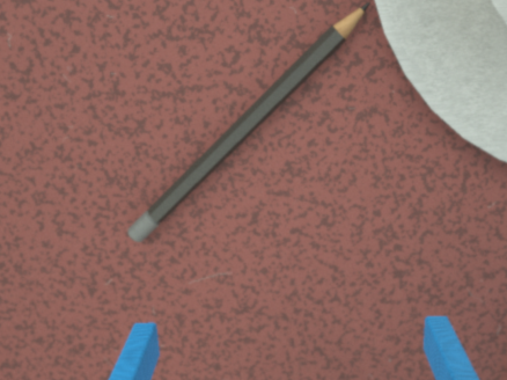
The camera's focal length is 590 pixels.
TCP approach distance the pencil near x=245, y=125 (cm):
8.9
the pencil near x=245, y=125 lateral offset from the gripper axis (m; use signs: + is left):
+0.016
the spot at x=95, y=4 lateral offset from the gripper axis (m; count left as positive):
+0.071
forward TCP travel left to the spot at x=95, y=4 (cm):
9.5
